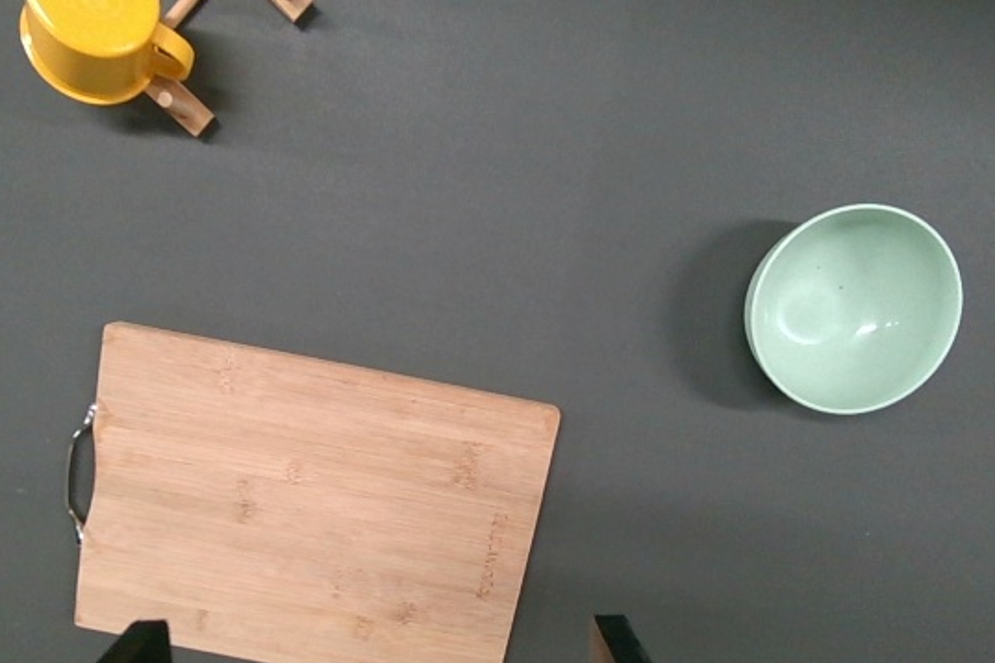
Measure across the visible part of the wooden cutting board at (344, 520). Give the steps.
Physical size ≈ 32.3 cm
Edges: (97, 473), (526, 556)
Size in the image = √((526 − 97)² + (556 − 473)²) = 437 px
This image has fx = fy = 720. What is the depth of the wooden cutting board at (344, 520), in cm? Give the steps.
Depth = focal length × physical size / size in the image = 720 × 32.3 / 437 = 53.2 cm
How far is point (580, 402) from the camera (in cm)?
52.2
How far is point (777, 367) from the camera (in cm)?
49.1
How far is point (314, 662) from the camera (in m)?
0.552
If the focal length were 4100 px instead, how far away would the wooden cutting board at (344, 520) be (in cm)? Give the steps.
Depth = focal length × physical size / size in the image = 4100 × 32.3 / 437 = 303.0 cm
